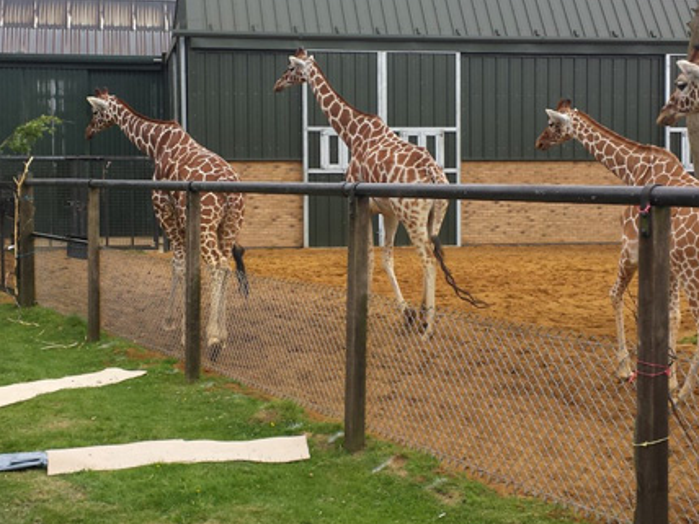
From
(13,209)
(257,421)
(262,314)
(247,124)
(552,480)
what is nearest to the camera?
(552,480)

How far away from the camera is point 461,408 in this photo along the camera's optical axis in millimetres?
7224

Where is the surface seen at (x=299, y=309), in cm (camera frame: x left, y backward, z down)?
(43, -954, 41)

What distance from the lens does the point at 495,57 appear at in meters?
23.3

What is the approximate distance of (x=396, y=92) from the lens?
22812mm

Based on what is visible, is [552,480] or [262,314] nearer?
[552,480]

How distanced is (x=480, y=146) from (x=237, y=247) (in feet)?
43.8

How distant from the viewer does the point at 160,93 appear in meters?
26.9

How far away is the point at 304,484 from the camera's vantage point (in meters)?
5.90

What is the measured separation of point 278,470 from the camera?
6.15 metres

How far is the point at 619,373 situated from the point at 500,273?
823 cm

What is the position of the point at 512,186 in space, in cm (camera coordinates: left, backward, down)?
(-75, -516, -35)

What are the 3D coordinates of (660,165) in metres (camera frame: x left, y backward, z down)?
(-2.29, -8.23, -0.71)

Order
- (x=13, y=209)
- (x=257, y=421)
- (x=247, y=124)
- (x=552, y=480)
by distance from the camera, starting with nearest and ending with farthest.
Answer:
(x=552, y=480) → (x=257, y=421) → (x=13, y=209) → (x=247, y=124)

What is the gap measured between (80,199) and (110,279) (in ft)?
26.8

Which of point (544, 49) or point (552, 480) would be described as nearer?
point (552, 480)

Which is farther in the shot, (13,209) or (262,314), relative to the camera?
(13,209)

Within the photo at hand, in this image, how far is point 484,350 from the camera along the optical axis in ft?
28.0

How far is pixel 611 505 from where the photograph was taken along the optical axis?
540cm

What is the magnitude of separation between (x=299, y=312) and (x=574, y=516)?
4.53 m

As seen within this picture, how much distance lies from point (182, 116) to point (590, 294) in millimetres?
11266

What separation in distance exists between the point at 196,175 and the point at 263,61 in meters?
11.6

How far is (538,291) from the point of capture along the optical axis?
13.3m
